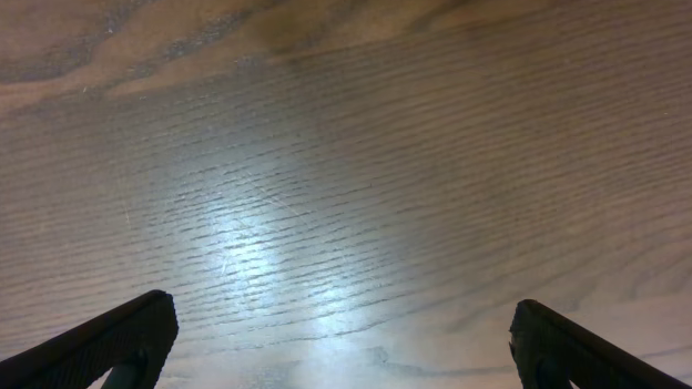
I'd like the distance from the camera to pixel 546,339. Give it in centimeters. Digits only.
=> 8.2
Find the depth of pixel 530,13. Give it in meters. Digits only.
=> 0.161
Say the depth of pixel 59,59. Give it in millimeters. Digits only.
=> 159
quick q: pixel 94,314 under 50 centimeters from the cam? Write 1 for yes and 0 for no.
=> 1
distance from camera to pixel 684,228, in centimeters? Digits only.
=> 20.9
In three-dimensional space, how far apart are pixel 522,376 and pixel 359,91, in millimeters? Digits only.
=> 130
